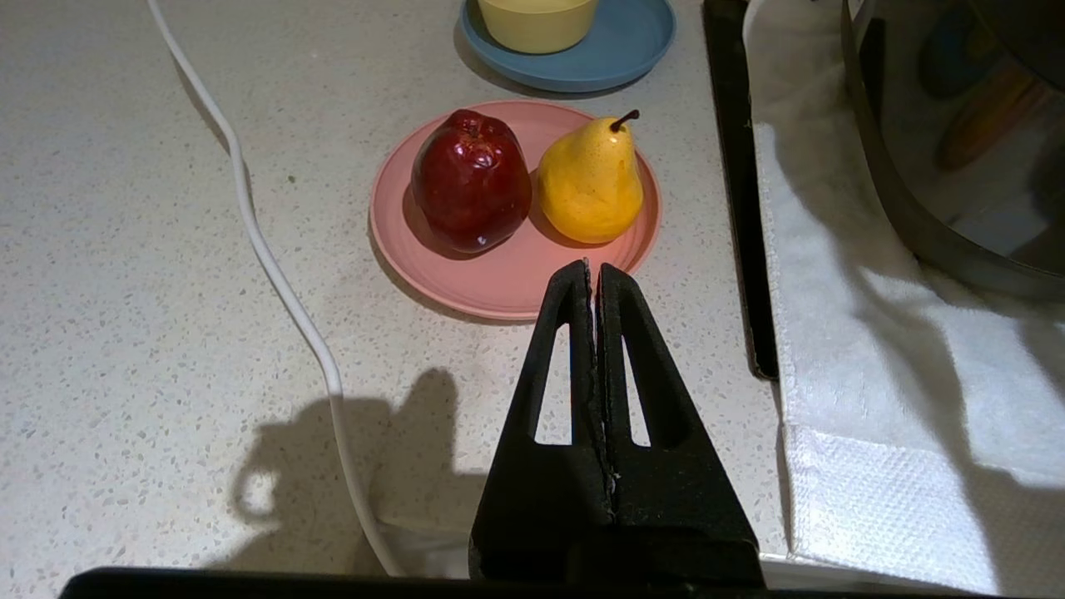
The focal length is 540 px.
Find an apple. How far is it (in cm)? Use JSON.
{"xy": [471, 185], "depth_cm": 30.9}
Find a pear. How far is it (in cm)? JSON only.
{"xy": [589, 184], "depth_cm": 32.4}
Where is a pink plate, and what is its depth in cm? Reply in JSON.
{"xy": [489, 284], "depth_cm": 34.0}
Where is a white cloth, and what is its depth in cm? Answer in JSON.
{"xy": [922, 360], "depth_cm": 32.2}
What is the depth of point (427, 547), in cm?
26.5
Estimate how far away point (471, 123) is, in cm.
30.9
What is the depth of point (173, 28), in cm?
47.1
